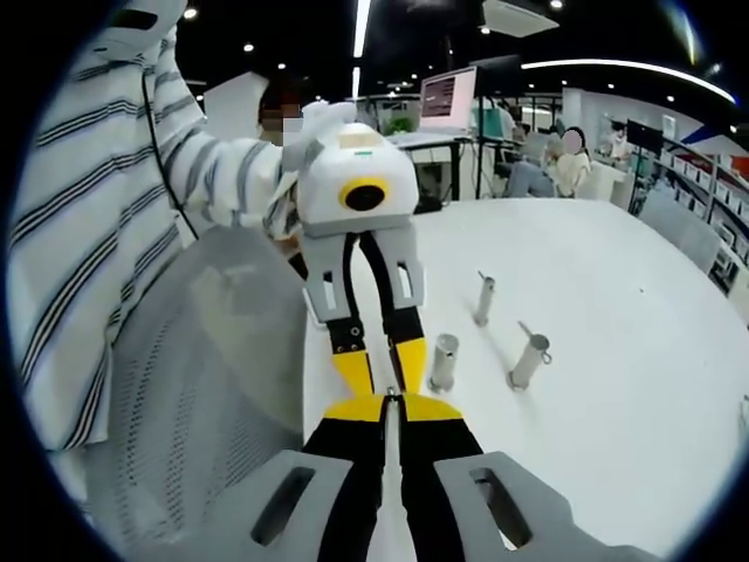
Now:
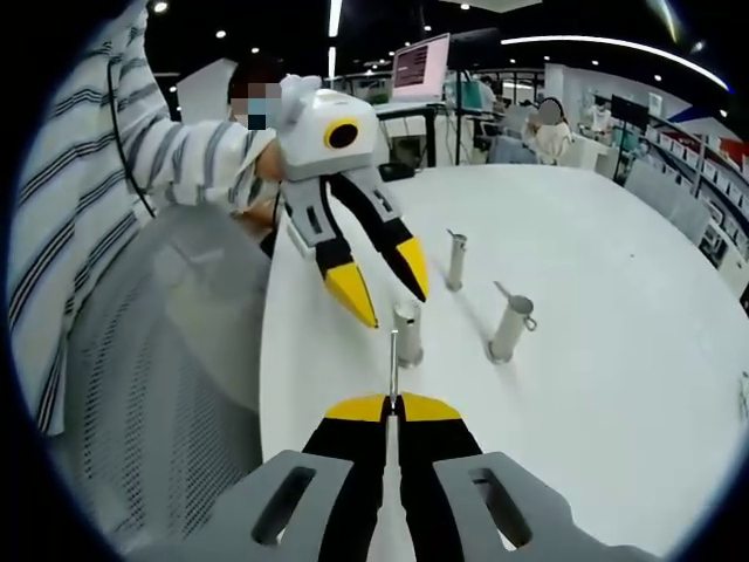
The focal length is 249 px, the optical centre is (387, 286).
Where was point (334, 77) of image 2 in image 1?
[357, 98]
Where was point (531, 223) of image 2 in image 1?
[551, 260]
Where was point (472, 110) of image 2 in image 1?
[493, 139]
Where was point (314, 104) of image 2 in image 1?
moved
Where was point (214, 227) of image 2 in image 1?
[254, 249]
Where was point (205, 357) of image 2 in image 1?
[244, 374]
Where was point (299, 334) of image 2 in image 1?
hidden
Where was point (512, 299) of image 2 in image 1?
[532, 337]
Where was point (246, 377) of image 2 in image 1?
[282, 395]
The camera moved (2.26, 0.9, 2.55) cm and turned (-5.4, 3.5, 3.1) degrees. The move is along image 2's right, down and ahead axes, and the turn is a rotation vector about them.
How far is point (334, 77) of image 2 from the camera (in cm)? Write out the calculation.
Same point in image 1: (357, 98)
Lens distortion: too large to triangulate
Depth by eye ≈ 368.5 cm
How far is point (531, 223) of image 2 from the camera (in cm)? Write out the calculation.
Same point in image 1: (551, 260)
Lens distortion: too large to triangulate
Depth by eye ≈ 36.8 cm
